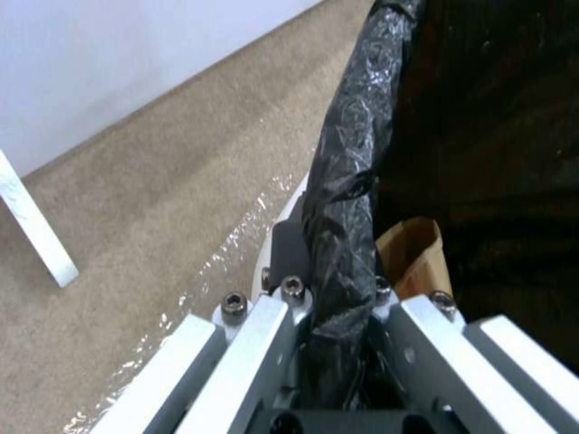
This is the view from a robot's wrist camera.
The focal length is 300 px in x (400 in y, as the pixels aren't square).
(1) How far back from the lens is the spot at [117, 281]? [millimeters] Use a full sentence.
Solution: The scene depth at the spot at [117, 281] is 417 millimetres.
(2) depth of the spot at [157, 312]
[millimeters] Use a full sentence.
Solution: The distance between the lens and the spot at [157, 312] is 416 millimetres.
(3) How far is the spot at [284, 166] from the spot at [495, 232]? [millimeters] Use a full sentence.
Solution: The segment joining the spot at [284, 166] and the spot at [495, 232] has a length of 412 millimetres.
